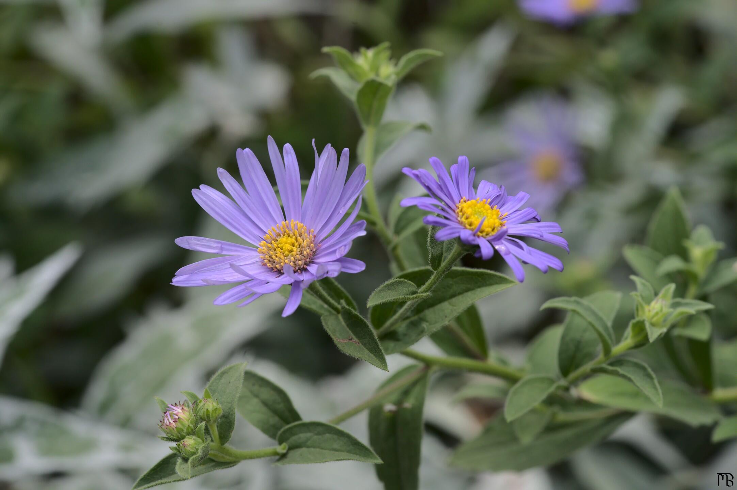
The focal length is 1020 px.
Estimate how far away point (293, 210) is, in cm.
20.9
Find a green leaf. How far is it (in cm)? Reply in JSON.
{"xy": [530, 455], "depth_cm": 24.6}
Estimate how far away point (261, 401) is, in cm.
21.3
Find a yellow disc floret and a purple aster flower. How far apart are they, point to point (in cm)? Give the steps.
Yellow disc floret: at (287, 246), depth ≈ 20.7 cm
Purple aster flower: at (278, 230), depth ≈ 21.2 cm
Gap across the image ≈ 0.4 cm
Depth gap = 21.2 − 20.7 = 0.5 cm
Distance = √(gap across the image² + depth gap²) = √(0.4² + 0.5²) = 0.6 cm
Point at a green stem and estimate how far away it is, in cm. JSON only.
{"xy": [373, 197], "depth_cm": 21.6}
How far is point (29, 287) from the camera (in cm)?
32.4
